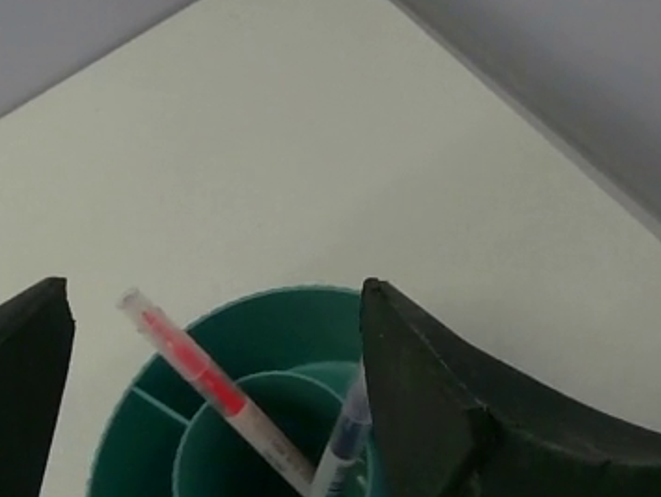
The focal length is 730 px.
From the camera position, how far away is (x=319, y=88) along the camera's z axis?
460mm

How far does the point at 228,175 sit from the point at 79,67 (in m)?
0.180

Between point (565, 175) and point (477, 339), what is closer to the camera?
point (477, 339)

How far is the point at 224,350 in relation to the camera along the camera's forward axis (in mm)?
288

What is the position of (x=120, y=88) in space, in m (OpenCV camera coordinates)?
(-0.150, -0.114, 0.502)

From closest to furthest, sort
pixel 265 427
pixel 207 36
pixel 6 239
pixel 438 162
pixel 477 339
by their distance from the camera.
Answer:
pixel 265 427
pixel 477 339
pixel 438 162
pixel 6 239
pixel 207 36

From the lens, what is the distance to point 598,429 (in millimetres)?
80

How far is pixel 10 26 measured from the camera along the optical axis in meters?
0.475

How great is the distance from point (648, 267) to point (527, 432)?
12.08 inches

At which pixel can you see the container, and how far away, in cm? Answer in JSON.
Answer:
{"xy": [118, 483], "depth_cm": 27.0}

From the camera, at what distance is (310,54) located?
18.78 inches

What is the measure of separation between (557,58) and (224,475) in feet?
0.971

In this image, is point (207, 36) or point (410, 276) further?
point (207, 36)

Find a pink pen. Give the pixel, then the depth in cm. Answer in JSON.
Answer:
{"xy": [207, 378], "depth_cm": 22.5}

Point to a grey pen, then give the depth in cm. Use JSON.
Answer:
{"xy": [337, 462], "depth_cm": 21.8}

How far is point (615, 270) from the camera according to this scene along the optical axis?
0.359 m

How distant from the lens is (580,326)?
0.348 m

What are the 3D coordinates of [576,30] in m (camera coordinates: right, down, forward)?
(0.125, -0.112, 0.385)

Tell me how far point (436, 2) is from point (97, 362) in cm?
32.5

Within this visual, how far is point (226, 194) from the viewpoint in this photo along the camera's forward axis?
43.1 cm
